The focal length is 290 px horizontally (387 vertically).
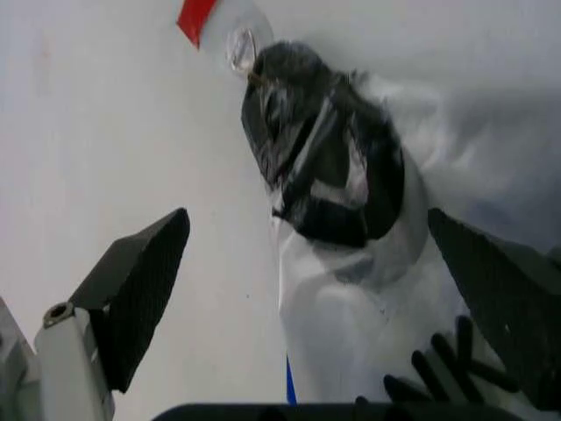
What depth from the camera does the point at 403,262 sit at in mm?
143

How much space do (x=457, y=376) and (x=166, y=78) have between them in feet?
0.841

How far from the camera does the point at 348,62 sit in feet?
0.542

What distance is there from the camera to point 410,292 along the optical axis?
144 mm

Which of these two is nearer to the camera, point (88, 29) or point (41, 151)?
point (88, 29)

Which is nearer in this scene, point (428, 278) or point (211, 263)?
point (428, 278)

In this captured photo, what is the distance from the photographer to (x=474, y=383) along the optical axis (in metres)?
0.132

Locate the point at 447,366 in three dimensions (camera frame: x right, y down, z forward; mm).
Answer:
(83, 57, 138)

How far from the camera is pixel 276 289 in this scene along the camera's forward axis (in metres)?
0.236

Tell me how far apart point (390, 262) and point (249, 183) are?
117 mm

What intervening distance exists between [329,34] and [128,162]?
232 mm

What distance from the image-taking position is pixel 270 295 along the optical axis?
24.1 cm

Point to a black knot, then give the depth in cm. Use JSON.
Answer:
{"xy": [324, 175], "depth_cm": 15.2}

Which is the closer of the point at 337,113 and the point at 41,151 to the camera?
the point at 337,113

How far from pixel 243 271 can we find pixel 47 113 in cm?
30.7

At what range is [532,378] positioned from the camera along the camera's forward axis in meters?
0.076

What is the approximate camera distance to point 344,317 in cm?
17.1

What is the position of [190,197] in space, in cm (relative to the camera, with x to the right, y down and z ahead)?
(-8.1, -0.9, 26.2)
